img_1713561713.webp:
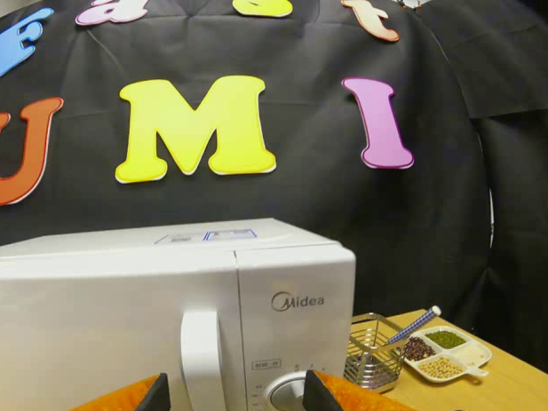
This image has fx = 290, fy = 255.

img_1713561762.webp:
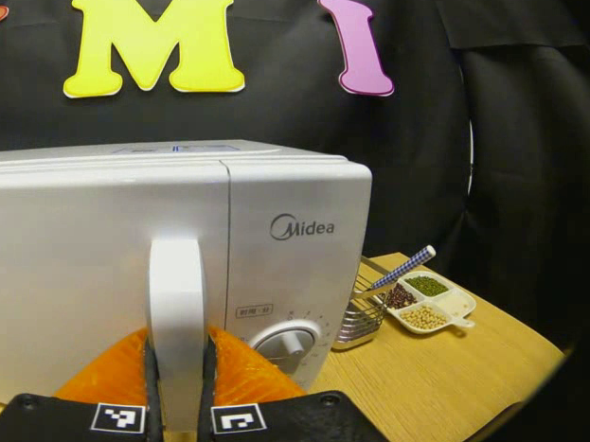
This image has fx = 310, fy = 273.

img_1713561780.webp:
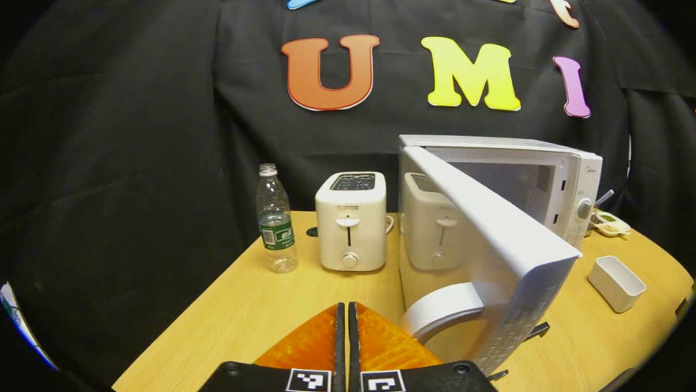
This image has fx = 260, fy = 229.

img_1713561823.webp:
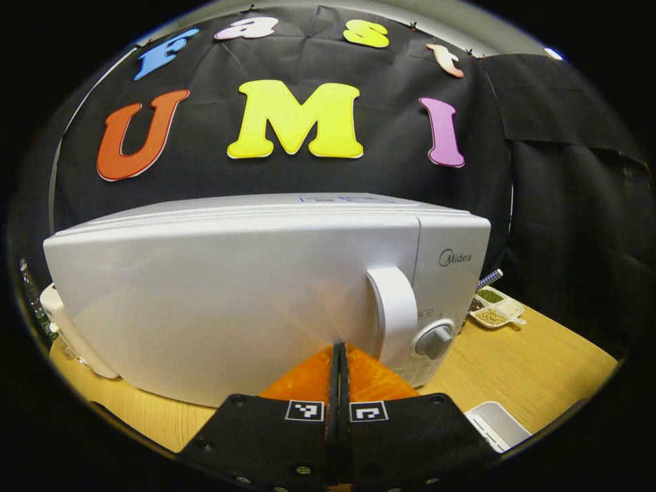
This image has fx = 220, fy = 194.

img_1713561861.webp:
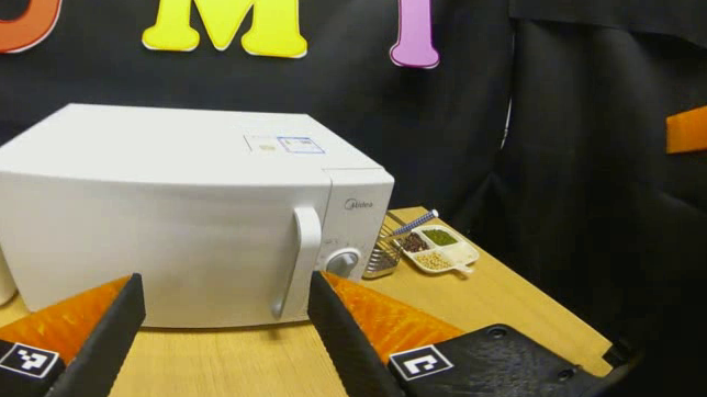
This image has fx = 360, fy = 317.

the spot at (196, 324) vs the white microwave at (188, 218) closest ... white microwave at (188, 218)
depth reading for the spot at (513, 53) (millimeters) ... 925
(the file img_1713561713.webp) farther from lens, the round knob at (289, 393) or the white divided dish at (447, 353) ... white divided dish
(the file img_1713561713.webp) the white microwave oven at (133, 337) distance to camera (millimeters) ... 131
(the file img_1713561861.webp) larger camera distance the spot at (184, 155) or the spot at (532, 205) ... spot at (532, 205)
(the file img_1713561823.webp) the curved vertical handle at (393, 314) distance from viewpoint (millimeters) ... 98
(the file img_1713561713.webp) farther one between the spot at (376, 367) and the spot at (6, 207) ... spot at (6, 207)
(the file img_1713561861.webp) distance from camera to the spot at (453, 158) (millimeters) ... 989
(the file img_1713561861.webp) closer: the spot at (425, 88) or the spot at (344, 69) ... spot at (344, 69)
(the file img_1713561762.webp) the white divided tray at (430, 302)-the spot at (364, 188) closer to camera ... spot at (364, 188)
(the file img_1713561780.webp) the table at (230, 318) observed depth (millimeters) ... 305
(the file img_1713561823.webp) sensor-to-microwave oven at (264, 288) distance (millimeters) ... 106
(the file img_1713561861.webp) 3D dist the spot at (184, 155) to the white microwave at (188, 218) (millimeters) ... 69
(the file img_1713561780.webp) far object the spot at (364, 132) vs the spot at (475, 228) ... spot at (364, 132)
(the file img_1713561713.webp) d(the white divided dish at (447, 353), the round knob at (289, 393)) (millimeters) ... 326
